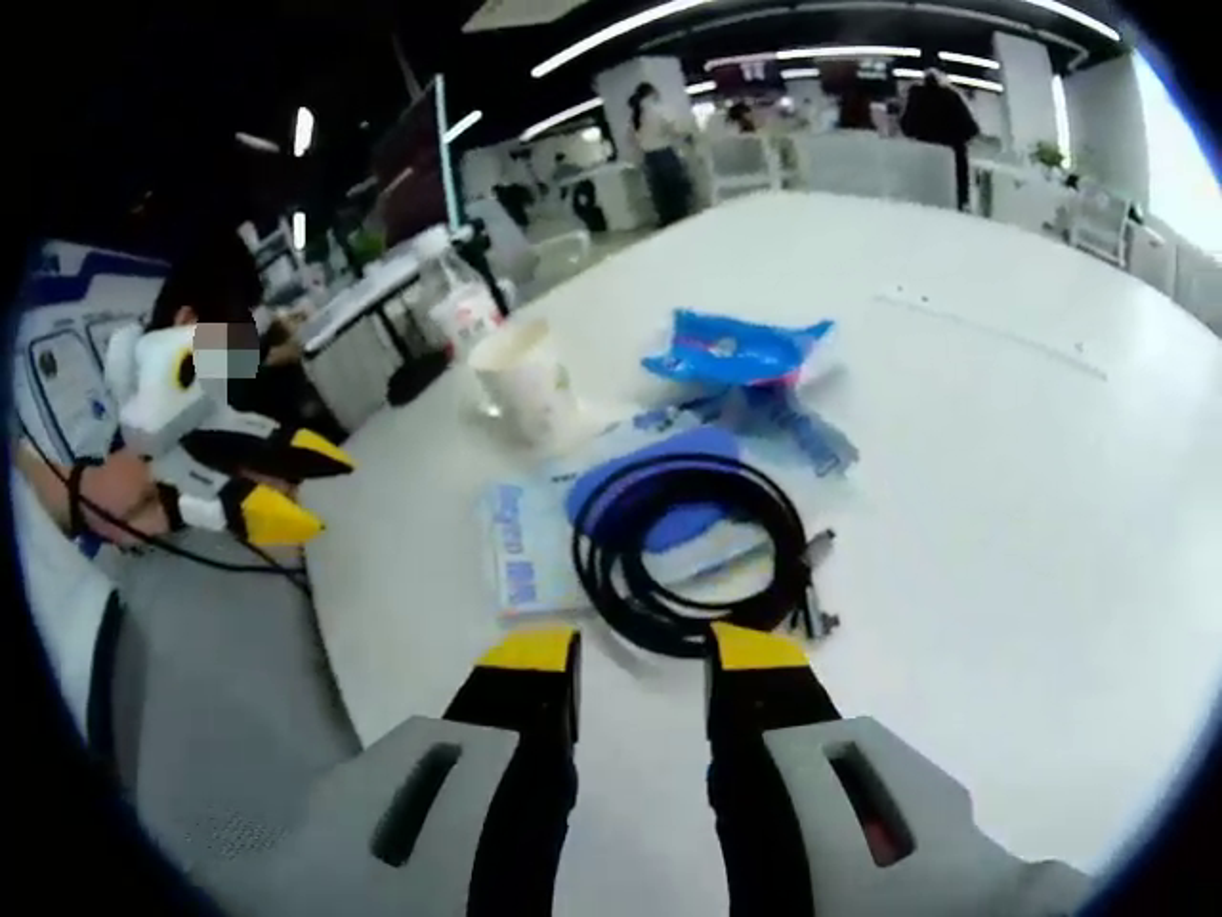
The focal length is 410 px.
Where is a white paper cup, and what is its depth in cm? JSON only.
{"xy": [516, 363], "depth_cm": 25.3}
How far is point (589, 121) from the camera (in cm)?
318.1
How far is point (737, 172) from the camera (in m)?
2.229
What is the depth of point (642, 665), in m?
0.170
